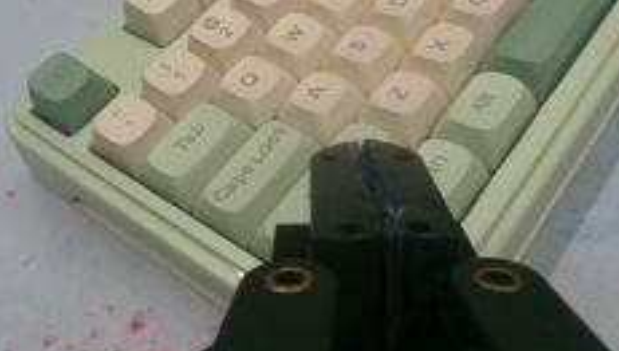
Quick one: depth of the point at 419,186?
10.0 cm.
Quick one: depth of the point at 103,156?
15.8 cm.
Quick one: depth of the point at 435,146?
13.3 cm.
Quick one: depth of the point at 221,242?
13.6 cm.
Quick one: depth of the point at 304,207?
12.8 cm.
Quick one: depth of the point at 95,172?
15.6 cm.
